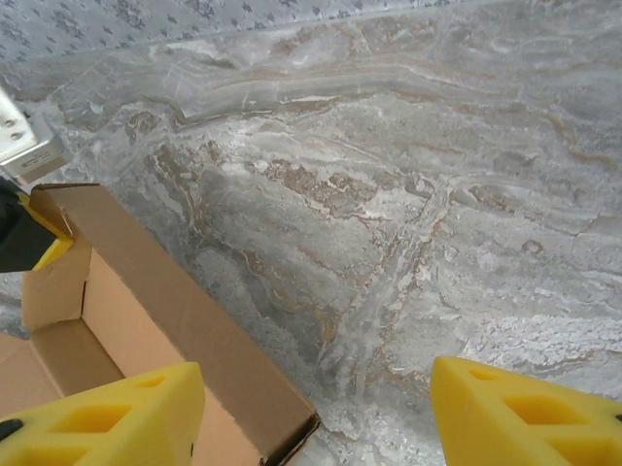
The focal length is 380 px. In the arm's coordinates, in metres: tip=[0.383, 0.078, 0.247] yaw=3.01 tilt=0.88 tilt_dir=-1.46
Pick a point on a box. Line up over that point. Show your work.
Box: at (87, 337)
Spot straight below the gripper: (399, 389)
Gap right in the picture ≈ -0.298 m
Gap up in the picture ≈ 0.053 m
Picture right, in the arm's axes = (cos(yaw), sin(yaw)) = (cos(3.01), sin(3.01)) = (-0.991, 0.131)
Picture up, in the arm's axes = (-sin(yaw), cos(yaw)) = (-0.131, -0.991)
Move = gap right * picture right + gap up * picture up = -0.298 * (-0.991, 0.131) + 0.053 * (-0.131, -0.991) = (0.288, -0.092) m
Goal = tip + move = (0.383, 0.078) + (0.288, -0.092) = (0.671, -0.014) m
Length of the move = sqrt(0.288^2 + (-0.092)^2) = 0.302 m
Lined up before the move (within 0.02 m)? 0.302 >= 0.02, so no
